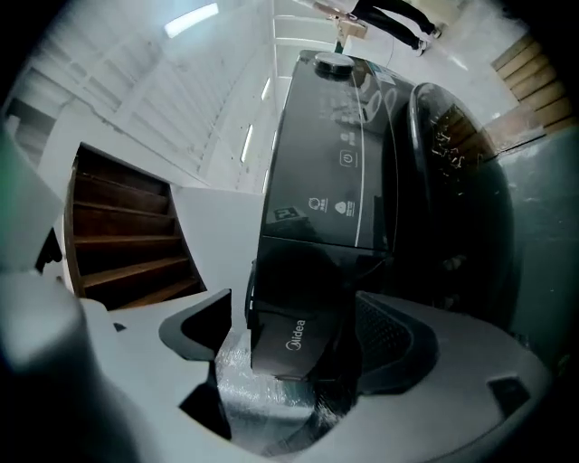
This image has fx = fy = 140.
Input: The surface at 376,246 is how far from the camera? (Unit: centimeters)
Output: 9.9 cm
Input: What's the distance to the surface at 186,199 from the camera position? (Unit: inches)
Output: 58.8 in
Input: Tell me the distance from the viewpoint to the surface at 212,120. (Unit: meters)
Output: 2.012 m
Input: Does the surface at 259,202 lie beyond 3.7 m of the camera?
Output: No
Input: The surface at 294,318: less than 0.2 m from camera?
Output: Yes
